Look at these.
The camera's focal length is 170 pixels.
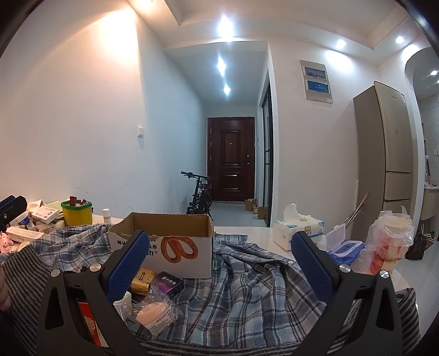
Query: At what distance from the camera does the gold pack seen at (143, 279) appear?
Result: Approx. 21.3cm.
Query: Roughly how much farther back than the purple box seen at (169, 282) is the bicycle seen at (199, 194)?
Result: Approx. 220.6cm.
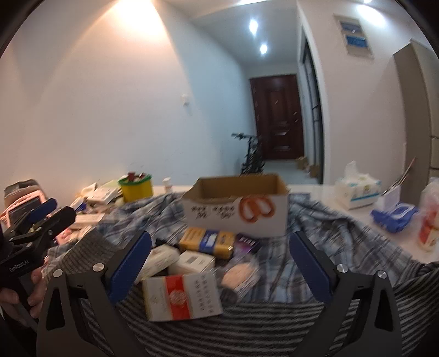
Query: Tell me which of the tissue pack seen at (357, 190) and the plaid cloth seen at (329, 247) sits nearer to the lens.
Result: The plaid cloth.
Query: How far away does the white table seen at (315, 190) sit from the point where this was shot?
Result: Approx. 50.6cm.
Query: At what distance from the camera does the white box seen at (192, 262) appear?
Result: Approx. 21.4cm.
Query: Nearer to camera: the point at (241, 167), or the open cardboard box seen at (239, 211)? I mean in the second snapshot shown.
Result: The open cardboard box seen at (239, 211).
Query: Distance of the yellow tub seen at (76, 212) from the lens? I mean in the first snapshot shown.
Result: Approx. 43.3cm.
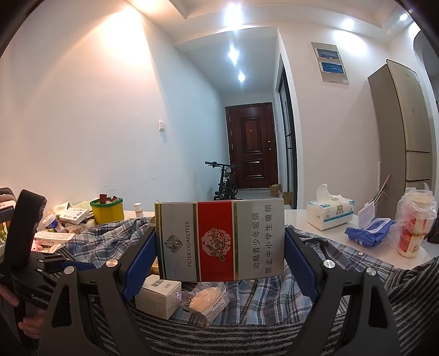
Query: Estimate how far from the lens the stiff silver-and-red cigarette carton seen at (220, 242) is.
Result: Approx. 10.0cm.
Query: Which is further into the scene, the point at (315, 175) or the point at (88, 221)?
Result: The point at (315, 175).
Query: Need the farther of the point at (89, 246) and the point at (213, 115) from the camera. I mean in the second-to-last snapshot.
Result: The point at (213, 115).
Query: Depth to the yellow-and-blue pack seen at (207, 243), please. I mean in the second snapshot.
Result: Approx. 25.7cm.
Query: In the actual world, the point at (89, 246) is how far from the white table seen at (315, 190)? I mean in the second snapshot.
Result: Approx. 65.7cm.
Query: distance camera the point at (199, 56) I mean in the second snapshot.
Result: Approx. 154.6cm.
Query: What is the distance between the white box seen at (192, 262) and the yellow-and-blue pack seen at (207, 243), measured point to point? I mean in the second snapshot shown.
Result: Approx. 4.9cm.
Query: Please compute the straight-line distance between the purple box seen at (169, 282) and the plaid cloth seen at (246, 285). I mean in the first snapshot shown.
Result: Approx. 13.2cm.
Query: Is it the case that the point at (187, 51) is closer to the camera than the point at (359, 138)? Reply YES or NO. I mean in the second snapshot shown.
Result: NO.
